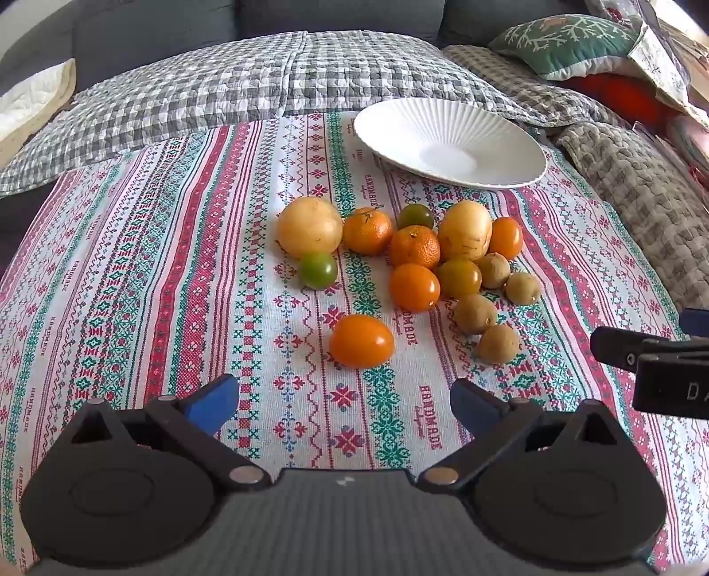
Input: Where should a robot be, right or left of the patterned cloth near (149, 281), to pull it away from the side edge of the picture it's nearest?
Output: right
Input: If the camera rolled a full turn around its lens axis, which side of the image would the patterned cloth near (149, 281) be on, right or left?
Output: left
